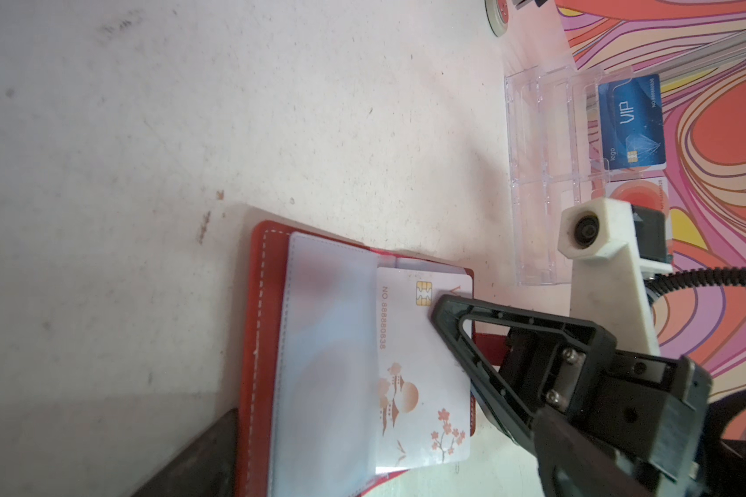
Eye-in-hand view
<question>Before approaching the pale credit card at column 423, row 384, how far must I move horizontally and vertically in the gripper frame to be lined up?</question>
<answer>0.7 inches to the right and 1.1 inches down.</answer>
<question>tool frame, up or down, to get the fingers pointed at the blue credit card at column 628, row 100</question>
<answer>Up.</answer>
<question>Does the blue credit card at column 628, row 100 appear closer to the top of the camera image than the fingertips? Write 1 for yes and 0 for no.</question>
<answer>1.</answer>
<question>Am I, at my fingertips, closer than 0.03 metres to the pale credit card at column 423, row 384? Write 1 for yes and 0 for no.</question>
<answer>0</answer>
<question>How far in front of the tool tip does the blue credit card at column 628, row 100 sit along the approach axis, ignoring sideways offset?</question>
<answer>10.4 inches.</answer>
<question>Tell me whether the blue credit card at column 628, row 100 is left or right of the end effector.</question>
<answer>Right.</answer>
